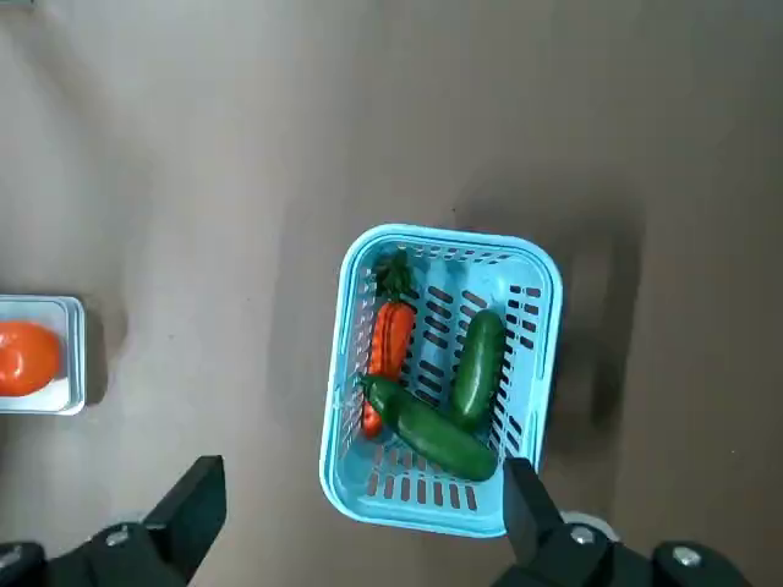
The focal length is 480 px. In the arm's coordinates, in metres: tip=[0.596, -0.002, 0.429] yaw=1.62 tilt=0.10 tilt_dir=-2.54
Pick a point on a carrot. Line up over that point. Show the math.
Carrot: pixel (389, 341)
Going straight down, the gripper lands at: (405, 333)
Offset right in the picture ≈ -0.018 m
Offset up in the picture ≈ -0.009 m
Picture right, in the arm's axes = (cos(yaw), sin(yaw)) = (cos(1.62), sin(1.62)) = (-0.049, 0.999)
Picture up, in the arm's axes = (-sin(yaw), cos(yaw)) = (-0.999, -0.049)
Move = offset right × picture right + offset up × picture up = -0.018 × (-0.049, 0.999) + (-0.009) × (-0.999, -0.049) = (0.010, -0.018) m
Goal = tip + move = (0.596, -0.002) + (0.010, -0.018) = (0.606, -0.020) m
Length of the move = √(0.010² + (-0.018)²) = 0.021 m
Already lined up (within 0.02 m)? 0.021 ≥ 0.02, so no
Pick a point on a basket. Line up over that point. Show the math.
Basket: pixel (447, 239)
Going straight down, the gripper lands at: (405, 333)
Offset right in the picture ≈ 0.042 m
Offset up in the picture ≈ 0.096 m
Picture right, in the arm's axes = (cos(yaw), sin(yaw)) = (cos(1.62), sin(1.62)) = (-0.049, 0.999)
Picture up, in the arm's axes = (-sin(yaw), cos(yaw)) = (-0.999, -0.049)
Move = offset right × picture right + offset up × picture up = 0.042 × (-0.049, 0.999) + 0.096 × (-0.999, -0.049) = (-0.098, 0.037) m
Goal = tip + move = (0.596, -0.002) + (-0.098, 0.037) = (0.498, 0.035) m
Length of the move = √((-0.098)² + 0.037²) = 0.105 m
Already lined up (within 0.02 m)? 0.105 ≥ 0.02, so no
